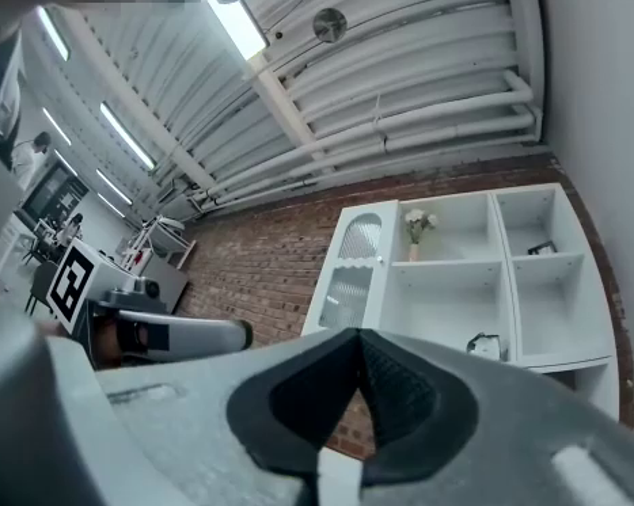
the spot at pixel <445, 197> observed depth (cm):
76.4
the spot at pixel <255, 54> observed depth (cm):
103.7
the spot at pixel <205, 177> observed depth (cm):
323.3
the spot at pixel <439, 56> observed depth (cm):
89.2
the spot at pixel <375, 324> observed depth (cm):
66.9
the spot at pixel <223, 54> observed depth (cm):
144.6
